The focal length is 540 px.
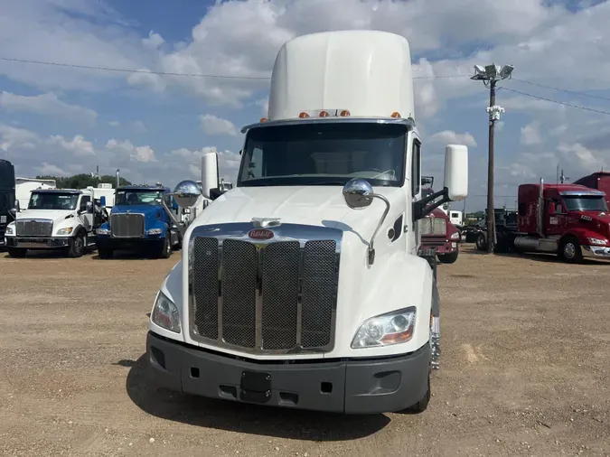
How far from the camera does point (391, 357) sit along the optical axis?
153 inches

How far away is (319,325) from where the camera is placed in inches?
157

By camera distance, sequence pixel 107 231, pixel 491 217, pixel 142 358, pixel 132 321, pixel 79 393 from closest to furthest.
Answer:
pixel 79 393 < pixel 142 358 < pixel 132 321 < pixel 107 231 < pixel 491 217

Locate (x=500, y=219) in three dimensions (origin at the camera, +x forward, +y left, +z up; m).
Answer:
(26.62, -9.59, 0.42)

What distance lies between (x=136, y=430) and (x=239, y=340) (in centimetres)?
111

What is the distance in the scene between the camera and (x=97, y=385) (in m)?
5.25

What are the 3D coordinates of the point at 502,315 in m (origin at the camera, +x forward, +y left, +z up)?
(8.95, -3.25, -1.44)

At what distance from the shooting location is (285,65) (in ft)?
22.9

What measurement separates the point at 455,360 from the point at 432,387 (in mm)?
1051

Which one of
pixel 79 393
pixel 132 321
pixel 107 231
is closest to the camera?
pixel 79 393

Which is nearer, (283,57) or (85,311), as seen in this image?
(283,57)

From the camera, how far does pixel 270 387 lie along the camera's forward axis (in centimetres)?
392

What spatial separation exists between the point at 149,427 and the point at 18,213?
17.5 m

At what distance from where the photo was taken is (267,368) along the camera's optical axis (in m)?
3.95

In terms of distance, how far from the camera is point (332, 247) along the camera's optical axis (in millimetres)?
3969

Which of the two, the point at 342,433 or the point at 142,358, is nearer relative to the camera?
the point at 342,433

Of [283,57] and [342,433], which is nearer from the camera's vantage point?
[342,433]

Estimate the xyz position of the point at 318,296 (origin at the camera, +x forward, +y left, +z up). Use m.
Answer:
(3.98, -0.10, -0.50)

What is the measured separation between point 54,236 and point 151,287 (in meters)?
8.19

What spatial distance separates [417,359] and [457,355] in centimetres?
278

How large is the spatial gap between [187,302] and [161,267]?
11.9m

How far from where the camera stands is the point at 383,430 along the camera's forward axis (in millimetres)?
4332

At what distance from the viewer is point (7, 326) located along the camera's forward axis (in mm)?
7816
